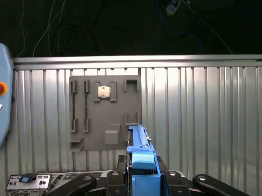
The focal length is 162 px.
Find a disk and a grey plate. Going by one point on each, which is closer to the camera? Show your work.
Disk: at (139, 140), depth ≈ 18.1 cm
Grey plate: at (104, 112), depth ≈ 46.7 cm
Depths: 18.1 < 46.7
Closer: disk
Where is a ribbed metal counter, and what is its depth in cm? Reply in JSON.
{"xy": [204, 123], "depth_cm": 48.4}
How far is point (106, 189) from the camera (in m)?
0.094
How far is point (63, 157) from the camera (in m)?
0.475
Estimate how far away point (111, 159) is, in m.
0.475
